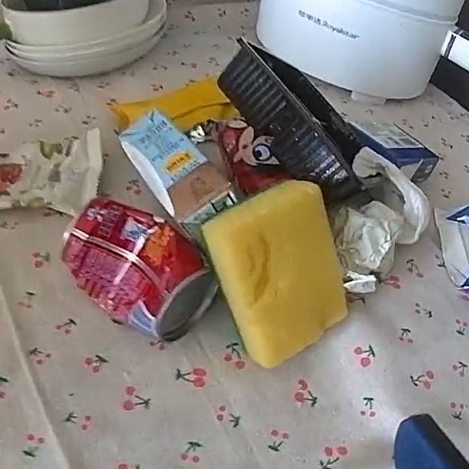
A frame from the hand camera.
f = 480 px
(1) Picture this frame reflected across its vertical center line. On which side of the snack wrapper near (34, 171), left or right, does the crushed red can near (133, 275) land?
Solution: left
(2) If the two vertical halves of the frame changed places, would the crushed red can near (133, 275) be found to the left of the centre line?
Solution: no
